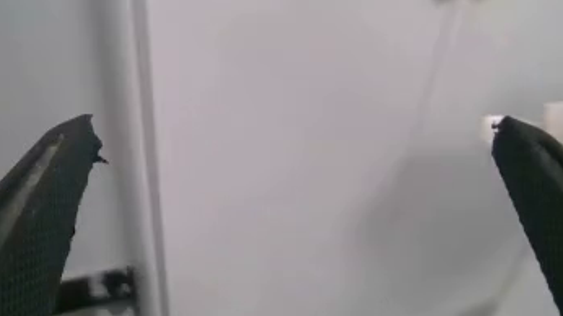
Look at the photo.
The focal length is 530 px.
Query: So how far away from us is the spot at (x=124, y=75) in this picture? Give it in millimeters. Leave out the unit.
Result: 422
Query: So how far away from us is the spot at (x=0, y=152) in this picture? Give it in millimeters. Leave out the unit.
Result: 713
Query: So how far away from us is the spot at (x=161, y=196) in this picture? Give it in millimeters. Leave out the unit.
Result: 495
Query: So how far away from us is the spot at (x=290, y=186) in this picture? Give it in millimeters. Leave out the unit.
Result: 554
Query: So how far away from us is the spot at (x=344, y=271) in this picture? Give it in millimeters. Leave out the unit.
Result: 692
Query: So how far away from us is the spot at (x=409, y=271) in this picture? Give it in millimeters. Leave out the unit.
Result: 754
